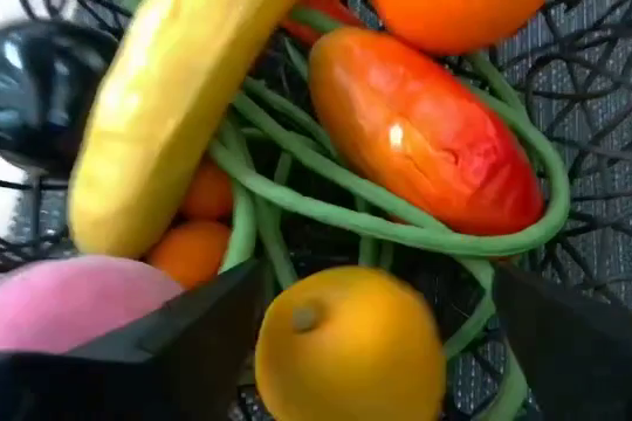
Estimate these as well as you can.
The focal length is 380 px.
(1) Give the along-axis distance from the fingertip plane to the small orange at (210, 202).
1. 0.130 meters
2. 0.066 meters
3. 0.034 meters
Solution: 3. 0.034 meters
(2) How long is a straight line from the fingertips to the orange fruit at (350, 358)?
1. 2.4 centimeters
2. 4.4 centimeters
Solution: 1. 2.4 centimeters
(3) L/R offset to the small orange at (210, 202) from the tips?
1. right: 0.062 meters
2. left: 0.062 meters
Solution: 2. left: 0.062 meters
